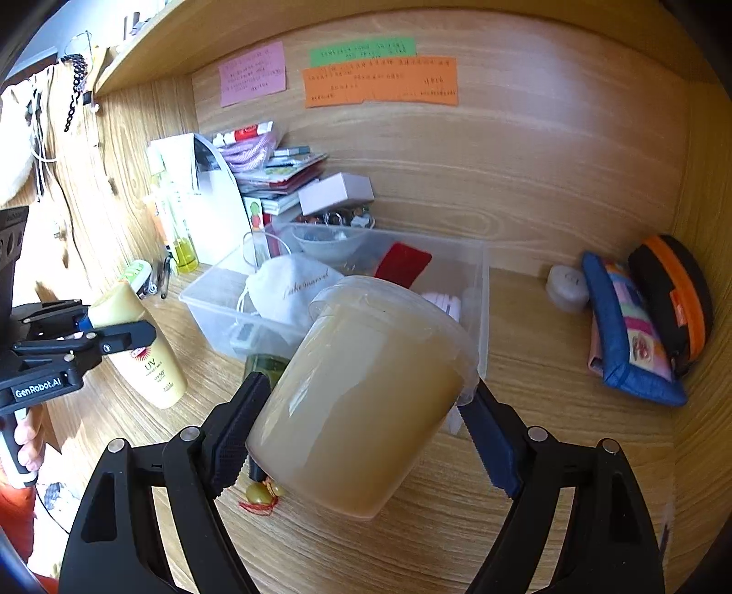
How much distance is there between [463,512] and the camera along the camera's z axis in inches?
5.56

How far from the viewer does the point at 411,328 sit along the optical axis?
81mm

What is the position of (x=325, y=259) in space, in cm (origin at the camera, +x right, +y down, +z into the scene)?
(-4.7, -5.5, 34.7)

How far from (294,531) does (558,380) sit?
254 mm

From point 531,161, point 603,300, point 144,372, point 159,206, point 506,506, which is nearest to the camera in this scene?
point 506,506

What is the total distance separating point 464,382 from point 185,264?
0.46 m

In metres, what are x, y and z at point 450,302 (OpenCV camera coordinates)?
(0.067, -0.001, 0.207)

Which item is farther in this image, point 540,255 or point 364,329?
point 540,255

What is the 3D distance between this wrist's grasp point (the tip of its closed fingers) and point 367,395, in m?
0.05

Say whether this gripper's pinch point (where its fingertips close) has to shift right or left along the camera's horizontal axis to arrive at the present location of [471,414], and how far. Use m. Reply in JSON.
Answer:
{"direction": "right", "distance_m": 0.038}

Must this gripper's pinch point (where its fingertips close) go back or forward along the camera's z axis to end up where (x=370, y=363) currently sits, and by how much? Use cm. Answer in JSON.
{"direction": "back", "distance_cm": 5.0}

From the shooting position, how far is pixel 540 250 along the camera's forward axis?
315 mm

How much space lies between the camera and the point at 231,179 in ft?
0.95

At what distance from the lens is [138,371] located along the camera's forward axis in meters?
0.16

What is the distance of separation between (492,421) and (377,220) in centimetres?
35.6

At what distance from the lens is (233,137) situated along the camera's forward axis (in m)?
0.32

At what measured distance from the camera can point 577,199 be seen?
25.3cm

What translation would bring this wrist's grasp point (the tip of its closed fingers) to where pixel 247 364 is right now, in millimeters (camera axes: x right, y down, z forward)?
(-86, 8, 64)

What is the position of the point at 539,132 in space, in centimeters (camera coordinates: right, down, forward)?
(20.2, -19.6, 23.1)

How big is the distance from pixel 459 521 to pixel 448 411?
0.12 meters

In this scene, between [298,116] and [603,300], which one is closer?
[603,300]

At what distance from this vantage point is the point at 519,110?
0.744ft

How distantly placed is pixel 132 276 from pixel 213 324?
0.896ft

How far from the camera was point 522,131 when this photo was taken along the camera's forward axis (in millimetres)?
240

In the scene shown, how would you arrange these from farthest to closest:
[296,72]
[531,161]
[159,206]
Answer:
[159,206]
[296,72]
[531,161]

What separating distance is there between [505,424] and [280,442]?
0.224ft

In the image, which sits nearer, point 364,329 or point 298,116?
point 364,329
